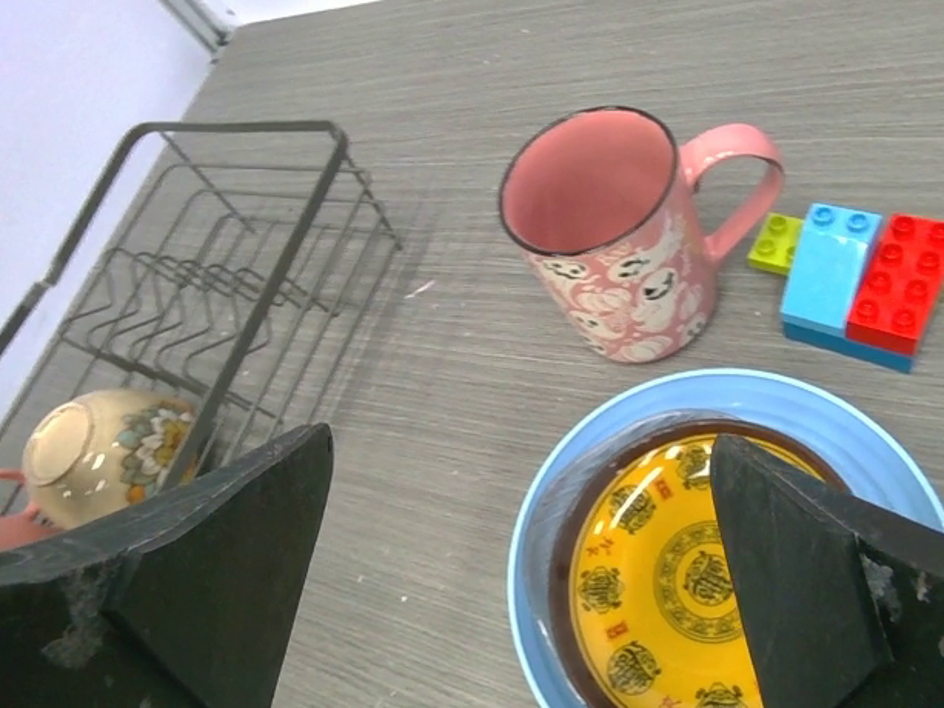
Does the left side of the frame lie nearer to the light blue plate at pixel (767, 399) than the right side does?
No.
If something struck the yellow patterned plate at pixel (653, 645) on its right as seen in the photo, would the yellow patterned plate at pixel (653, 645) move toward the middle or the edge of the frame?
The middle.
